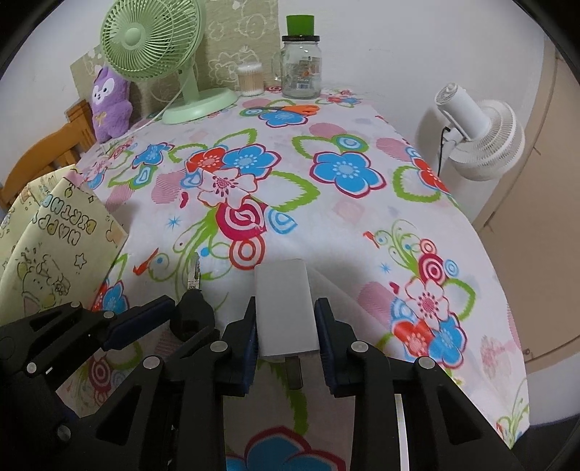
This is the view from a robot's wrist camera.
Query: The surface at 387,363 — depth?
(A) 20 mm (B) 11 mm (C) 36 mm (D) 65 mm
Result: D
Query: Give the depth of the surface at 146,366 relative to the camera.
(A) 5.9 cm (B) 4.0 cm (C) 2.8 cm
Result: A
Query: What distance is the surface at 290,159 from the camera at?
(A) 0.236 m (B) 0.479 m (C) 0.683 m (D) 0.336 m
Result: A
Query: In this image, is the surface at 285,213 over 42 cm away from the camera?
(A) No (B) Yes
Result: A
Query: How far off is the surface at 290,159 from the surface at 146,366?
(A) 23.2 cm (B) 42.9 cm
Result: A
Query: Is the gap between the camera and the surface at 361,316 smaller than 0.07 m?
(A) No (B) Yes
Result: A
